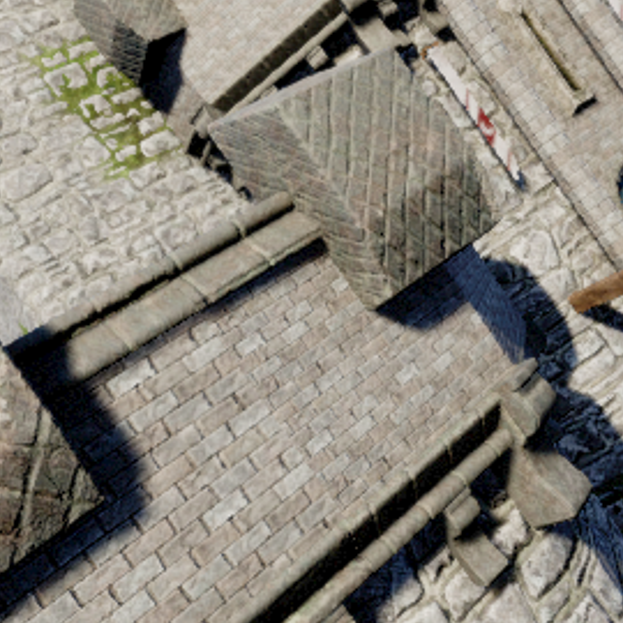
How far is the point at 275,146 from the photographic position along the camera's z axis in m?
6.21

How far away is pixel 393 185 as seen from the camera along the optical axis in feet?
19.9

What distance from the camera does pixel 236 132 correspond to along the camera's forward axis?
6599 millimetres

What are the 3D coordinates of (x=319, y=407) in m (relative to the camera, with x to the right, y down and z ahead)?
(0.08, 0.79, 5.98)

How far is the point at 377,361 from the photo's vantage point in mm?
6302

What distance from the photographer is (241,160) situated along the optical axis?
679cm

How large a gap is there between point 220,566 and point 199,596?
247 mm

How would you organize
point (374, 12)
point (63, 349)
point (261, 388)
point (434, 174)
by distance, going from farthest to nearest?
1. point (374, 12)
2. point (434, 174)
3. point (261, 388)
4. point (63, 349)

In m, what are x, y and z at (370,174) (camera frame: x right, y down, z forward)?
(0.49, -1.10, 6.02)

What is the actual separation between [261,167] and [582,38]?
442 inches

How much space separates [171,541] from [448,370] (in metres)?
2.80

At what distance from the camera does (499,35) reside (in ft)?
46.7

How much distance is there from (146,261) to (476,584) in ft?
31.4

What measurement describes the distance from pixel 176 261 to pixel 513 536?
3972mm

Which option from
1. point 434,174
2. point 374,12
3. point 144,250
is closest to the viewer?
point 434,174

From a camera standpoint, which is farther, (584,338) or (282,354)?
(584,338)

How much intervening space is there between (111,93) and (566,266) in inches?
369

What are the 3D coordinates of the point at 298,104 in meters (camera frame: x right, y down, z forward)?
(-0.08, -1.64, 5.98)

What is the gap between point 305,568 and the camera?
18.0 feet

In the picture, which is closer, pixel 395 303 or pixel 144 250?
pixel 395 303

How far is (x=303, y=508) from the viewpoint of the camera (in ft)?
18.6

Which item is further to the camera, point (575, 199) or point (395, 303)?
point (575, 199)

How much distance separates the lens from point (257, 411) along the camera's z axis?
227 inches
